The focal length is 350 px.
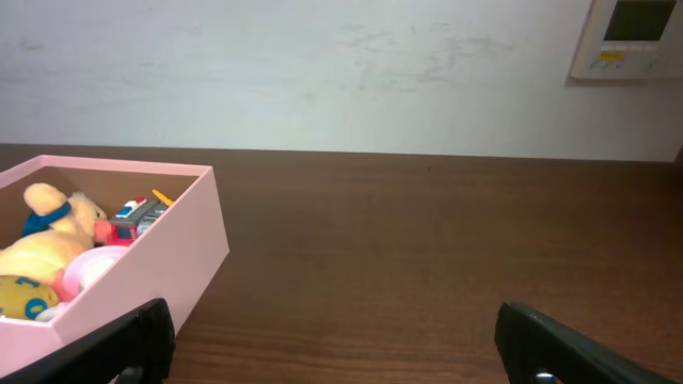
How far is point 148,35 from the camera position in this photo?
1.787 ft

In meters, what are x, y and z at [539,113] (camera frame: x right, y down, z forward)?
(0.332, -0.128, 0.568)

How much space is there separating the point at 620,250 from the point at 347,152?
408 mm

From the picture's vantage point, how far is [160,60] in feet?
1.84

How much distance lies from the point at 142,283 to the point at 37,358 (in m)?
0.07

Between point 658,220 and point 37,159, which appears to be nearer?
point 37,159

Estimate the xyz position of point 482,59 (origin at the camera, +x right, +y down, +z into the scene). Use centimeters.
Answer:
(22.4, -20.4, 53.3)

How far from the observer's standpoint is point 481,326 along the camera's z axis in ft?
0.97

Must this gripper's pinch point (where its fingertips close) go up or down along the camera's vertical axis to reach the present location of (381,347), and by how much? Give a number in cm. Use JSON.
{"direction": "down", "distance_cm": 9.2}

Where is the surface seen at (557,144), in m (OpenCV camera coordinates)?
(0.378, -0.080, 0.592)

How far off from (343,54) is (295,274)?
36.0cm

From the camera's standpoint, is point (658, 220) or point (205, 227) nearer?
point (205, 227)

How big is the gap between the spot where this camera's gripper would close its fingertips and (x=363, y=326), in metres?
0.22

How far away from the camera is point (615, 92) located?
542mm

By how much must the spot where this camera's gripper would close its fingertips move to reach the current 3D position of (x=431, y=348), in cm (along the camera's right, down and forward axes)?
(7.6, 9.3, 18.4)

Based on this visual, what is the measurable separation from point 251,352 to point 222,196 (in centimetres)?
26.0

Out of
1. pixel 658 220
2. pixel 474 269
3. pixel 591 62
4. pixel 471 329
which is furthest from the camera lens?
pixel 591 62

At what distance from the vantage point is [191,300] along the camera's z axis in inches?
12.04

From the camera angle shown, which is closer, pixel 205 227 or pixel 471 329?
pixel 471 329

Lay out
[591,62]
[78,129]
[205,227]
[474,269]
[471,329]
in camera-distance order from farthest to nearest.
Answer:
1. [78,129]
2. [591,62]
3. [474,269]
4. [205,227]
5. [471,329]

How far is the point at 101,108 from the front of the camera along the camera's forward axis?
60.7 cm

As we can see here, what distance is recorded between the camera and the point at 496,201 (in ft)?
1.58

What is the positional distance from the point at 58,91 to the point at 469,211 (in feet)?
2.31

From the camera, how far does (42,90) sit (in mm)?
596

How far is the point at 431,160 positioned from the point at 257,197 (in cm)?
30.2

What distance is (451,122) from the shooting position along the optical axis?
0.59m

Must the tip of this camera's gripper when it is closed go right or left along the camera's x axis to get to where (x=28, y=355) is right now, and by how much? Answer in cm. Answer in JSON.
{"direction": "left", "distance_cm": 16.3}
